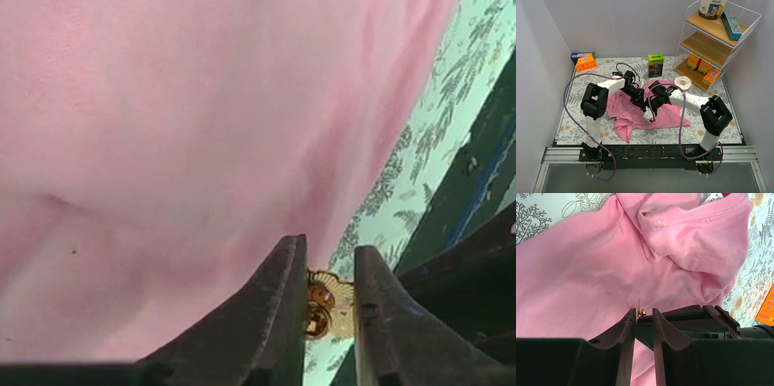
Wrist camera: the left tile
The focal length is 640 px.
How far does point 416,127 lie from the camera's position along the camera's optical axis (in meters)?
0.300

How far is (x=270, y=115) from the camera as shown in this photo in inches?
8.17

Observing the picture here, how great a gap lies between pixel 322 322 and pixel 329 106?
0.105 meters

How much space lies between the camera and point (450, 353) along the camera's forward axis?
80 millimetres

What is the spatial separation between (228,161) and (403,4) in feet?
0.321

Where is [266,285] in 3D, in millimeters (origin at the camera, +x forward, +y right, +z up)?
(112, 2, -16)

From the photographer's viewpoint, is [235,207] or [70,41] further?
[235,207]

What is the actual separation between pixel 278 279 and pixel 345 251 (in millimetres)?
184

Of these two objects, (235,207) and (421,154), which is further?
(421,154)

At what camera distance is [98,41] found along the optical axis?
0.487 feet

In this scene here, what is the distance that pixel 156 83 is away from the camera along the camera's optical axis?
0.166 m

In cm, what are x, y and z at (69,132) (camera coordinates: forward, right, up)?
(15.3, -4.3, 1.4)

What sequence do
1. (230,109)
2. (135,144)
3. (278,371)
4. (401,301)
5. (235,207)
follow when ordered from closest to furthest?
1. (278,371)
2. (401,301)
3. (135,144)
4. (230,109)
5. (235,207)

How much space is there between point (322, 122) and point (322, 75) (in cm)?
1.9

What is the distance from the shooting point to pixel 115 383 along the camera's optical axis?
3.5 centimetres

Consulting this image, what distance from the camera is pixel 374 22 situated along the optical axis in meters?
0.230

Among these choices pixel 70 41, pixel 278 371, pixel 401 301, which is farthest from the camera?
pixel 70 41

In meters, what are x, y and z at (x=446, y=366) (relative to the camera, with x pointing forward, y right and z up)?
(0.076, 0.023, -0.021)

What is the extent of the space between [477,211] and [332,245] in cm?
19.9

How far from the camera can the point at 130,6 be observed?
0.495 feet

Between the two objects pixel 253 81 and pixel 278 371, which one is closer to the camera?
pixel 278 371

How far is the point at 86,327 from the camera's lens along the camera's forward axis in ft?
0.602
